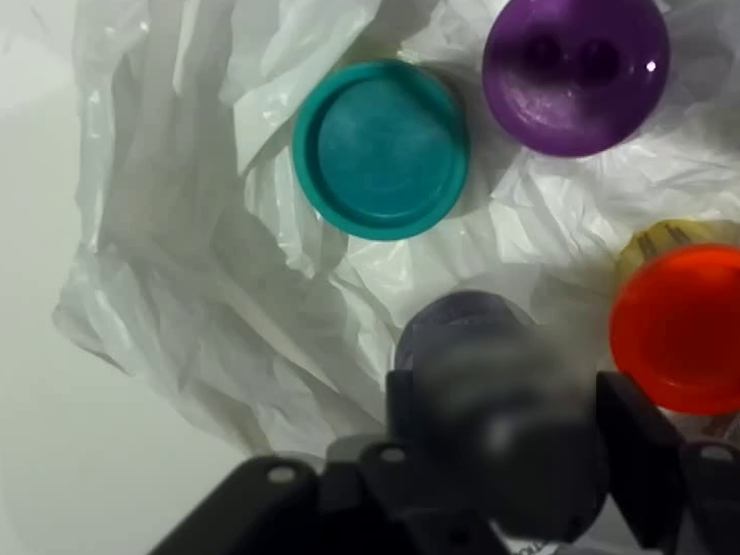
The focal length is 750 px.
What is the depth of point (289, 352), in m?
0.274
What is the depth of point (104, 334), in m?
0.211
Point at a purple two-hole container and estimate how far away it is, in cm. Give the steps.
Pixel: (578, 45)
Edge pixels: (482, 62), (669, 62)
Size in pixels = 669 - 482 = 187 px
True size: about 4.4 cm
Distance = focal length * true size / size in pixels = 750 * 4.4 / 187 = 17.6 cm
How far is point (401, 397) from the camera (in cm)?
15.0
